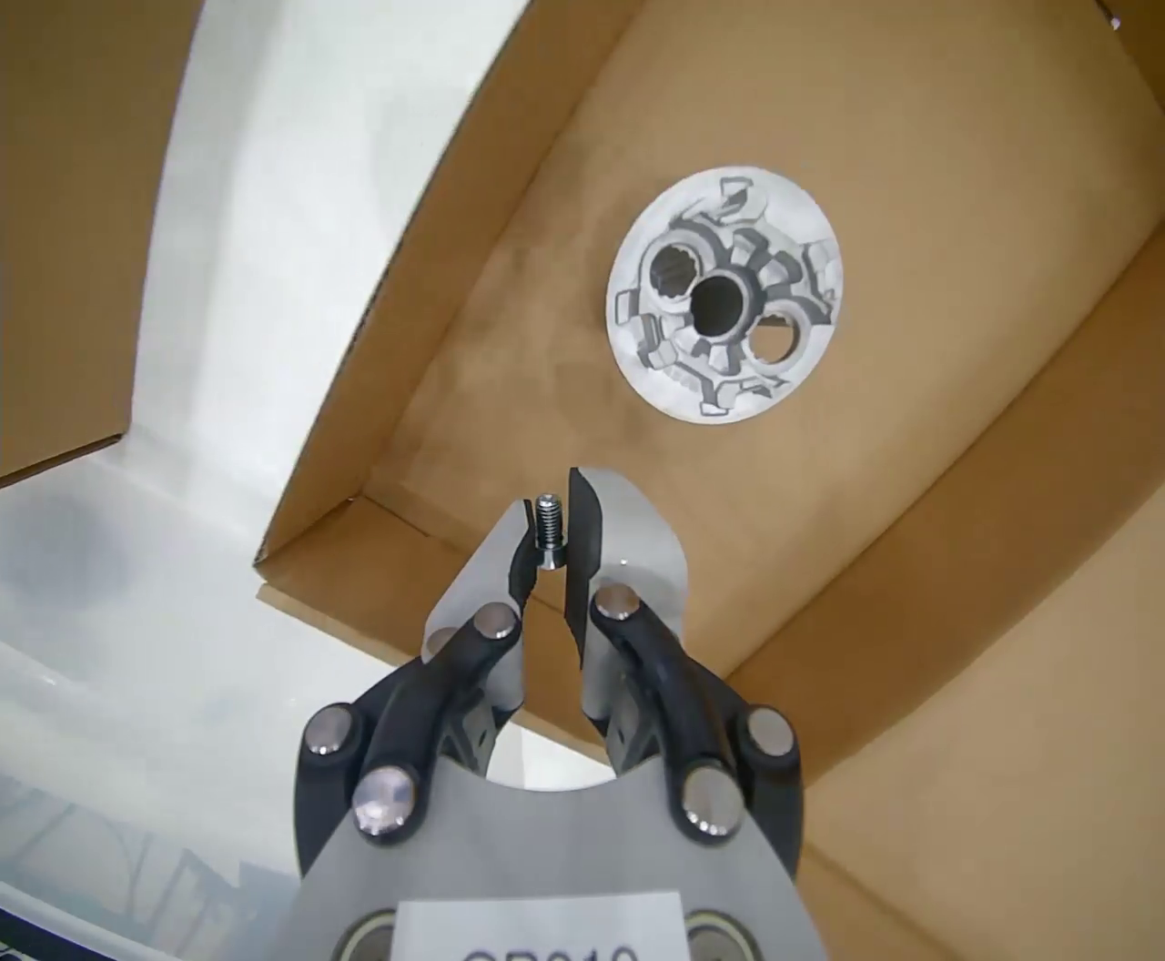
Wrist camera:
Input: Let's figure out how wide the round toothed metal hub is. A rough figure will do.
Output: 6 centimeters
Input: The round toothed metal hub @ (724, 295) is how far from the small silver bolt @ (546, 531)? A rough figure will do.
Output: 8 centimeters
